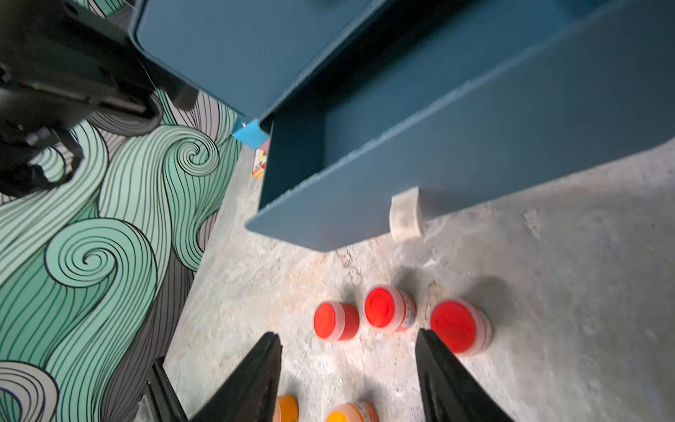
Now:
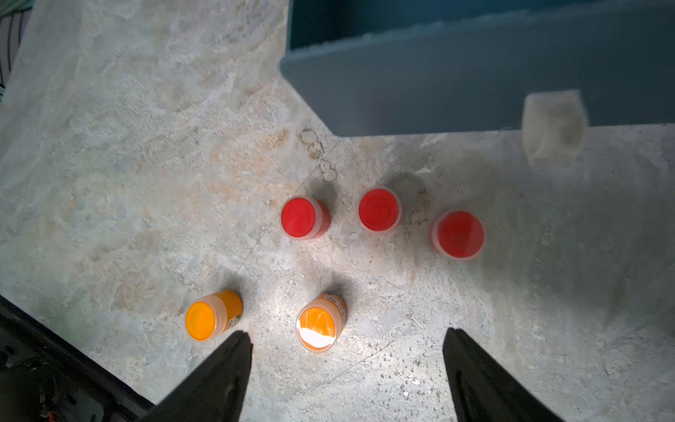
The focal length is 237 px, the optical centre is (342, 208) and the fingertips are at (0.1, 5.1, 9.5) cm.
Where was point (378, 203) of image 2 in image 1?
[377, 301]
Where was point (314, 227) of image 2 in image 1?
[335, 328]
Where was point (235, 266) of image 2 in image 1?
[295, 370]
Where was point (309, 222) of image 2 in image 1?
[331, 324]
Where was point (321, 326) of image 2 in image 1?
out of view
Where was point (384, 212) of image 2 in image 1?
[383, 310]
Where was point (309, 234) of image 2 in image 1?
[333, 335]
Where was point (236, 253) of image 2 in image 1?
[296, 357]
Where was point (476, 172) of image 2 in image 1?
[479, 256]
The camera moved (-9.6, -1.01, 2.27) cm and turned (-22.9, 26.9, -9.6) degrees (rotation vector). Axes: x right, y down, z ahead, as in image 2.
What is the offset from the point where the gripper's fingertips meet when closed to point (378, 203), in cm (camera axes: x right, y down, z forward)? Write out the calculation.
Same point in image 1: (377, 301)
Lens distortion: small
Corrected for the turn = (377, 301) rotated by (22.9, -26.9, 9.6) degrees = (255, 198)
Disparity in x = 255 − 378 = -123 px
Pixels from centre = 255 − 342 = -87 px
Depth = (focal length × move right − pixels from centre × move ahead) ÷ disparity = (237 × (-9.6) − (-87) × 2.27) ÷ (-123) = (-2275.2 − (-197.49)) ÷ (-123) = -2077.71 ÷ (-123) = 16.9 cm
Right of the camera = (x − centre x) × depth ÷ focal length = (378 − 342) × 16.9 ÷ 237 = 2.6 cm
Down from the camera = (y − centre y) × depth ÷ focal length = (203 − 208) × 16.9 ÷ 237 = -0.4 cm
From the fingertips = (right, down, depth) − fingertips = (2.6, -0.4, 16.9) − (0.1, 5.1, 9.5) = (2.5, -5.5, 7.4) cm
Between the fingers? no
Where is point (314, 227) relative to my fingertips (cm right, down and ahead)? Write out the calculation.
Same point in image 1: (335, 328)
Lens distortion: small
Corrected for the turn = (335, 328) rotated by (22.9, -26.9, 9.6) degrees = (206, 220)
Disparity in x = 206 − 314 = -108 px
Pixels from centre = 206 − 342 = -136 px
Depth = (focal length × move right − pixels from centre × move ahead) ÷ disparity = (237 × (-9.6) − (-136) × 2.27) ÷ (-108) = (-2275.2 − (-308.72)) ÷ (-108) = -1966.48 ÷ (-108) = 18.2 cm
Right of the camera ≈ -2.2 cm
Down from the camera ≈ 1.3 cm
From the fingertips = (right, down, depth) − fingertips = (-2.2, 1.3, 18.2) − (0.1, 5.1, 9.5) = (-2.3, -3.8, 8.7) cm
Between the fingers? no
